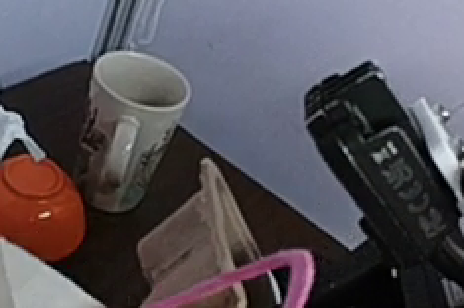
Operator: Which side should I shove the cream mug from, left or right, so it slides out of the frame across the closer side edge?
Robot: right
Operator: To set a cup down right next to the cream mug, which side of the image should it go on, right or left?
Robot: left
Operator: If each half of the frame held a separate inventory, which half's inventory, left or right, would contain the orange bowl at column 30, row 208?
Robot: left
